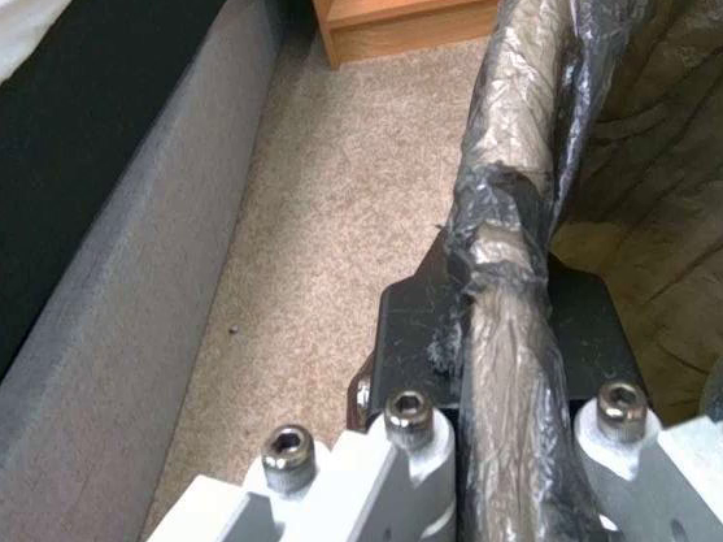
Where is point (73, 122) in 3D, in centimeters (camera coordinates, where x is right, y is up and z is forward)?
(-24.8, 9.7, 57.9)

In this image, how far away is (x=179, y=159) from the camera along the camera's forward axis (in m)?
0.71

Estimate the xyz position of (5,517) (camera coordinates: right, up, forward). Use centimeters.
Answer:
(-25.5, -13.3, 50.0)

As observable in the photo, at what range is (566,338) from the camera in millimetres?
111

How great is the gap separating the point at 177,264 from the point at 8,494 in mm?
247

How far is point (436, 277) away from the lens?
0.415ft

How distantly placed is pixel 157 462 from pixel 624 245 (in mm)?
560

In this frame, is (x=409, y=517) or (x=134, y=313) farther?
(x=134, y=313)

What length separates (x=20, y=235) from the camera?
53.3cm

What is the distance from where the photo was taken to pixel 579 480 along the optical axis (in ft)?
0.30

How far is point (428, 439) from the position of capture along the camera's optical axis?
0.320ft

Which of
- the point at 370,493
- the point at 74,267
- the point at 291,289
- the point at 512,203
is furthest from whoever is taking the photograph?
the point at 291,289

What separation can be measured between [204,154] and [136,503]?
29.5 centimetres

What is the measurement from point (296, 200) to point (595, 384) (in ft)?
2.50

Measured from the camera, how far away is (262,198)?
868mm

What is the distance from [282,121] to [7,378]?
511mm

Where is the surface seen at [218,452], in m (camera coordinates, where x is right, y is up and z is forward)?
(-0.139, -0.135, 0.664)

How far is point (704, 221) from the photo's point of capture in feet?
0.65

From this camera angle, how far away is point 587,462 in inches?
3.61

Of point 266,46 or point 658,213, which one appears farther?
point 266,46

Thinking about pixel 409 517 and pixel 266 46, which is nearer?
pixel 409 517

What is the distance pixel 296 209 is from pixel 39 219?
34.0cm

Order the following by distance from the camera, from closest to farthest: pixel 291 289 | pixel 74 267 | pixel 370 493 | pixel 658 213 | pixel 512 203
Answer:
pixel 370 493
pixel 512 203
pixel 658 213
pixel 74 267
pixel 291 289
